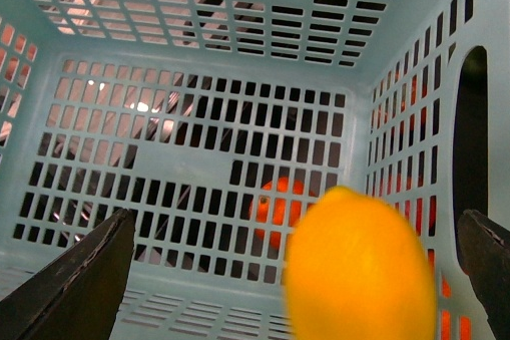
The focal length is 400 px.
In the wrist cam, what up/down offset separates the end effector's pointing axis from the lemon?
down: 7.5 cm
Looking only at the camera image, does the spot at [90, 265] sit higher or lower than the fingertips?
lower
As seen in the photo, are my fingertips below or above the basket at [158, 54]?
below
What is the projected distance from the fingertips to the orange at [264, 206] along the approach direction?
20.0 cm
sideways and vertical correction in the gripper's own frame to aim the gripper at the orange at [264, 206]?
left: 0.6 cm / down: 16.2 cm
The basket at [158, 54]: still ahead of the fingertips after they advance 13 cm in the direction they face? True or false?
true
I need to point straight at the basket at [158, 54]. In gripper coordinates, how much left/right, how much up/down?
left: 10.8 cm / down: 5.6 cm
